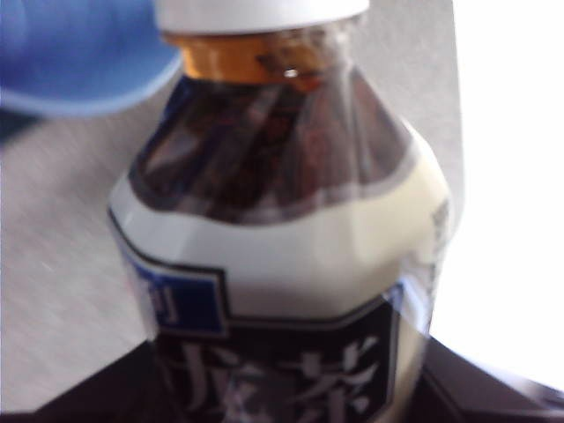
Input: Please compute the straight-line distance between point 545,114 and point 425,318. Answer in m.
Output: 0.50m
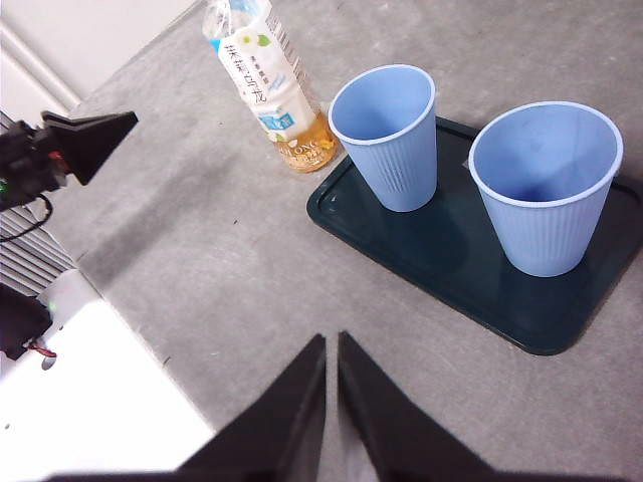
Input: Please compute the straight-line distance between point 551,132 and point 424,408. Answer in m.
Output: 0.21m
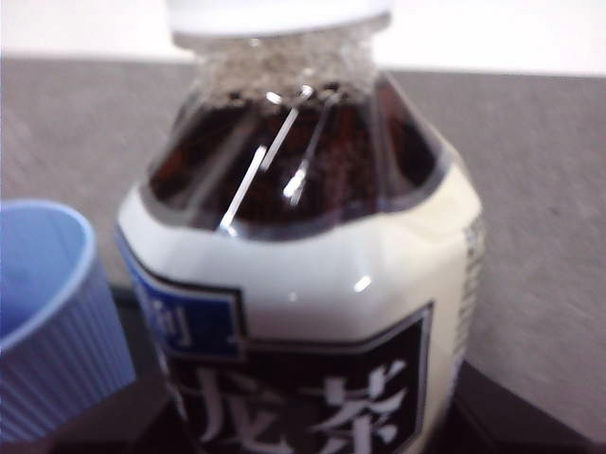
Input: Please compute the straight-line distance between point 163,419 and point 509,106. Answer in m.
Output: 0.51m
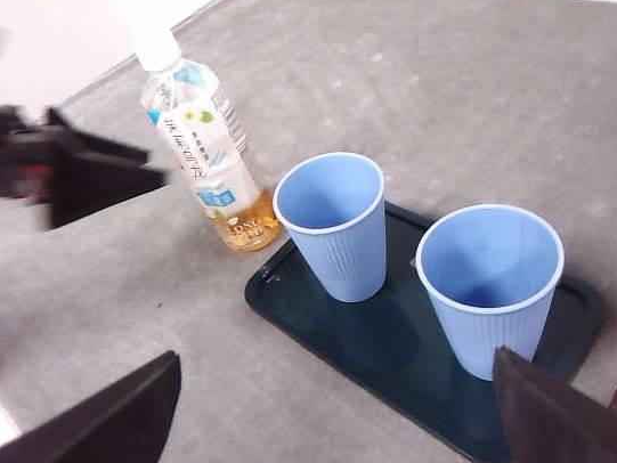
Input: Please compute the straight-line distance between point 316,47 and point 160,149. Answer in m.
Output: 0.27m
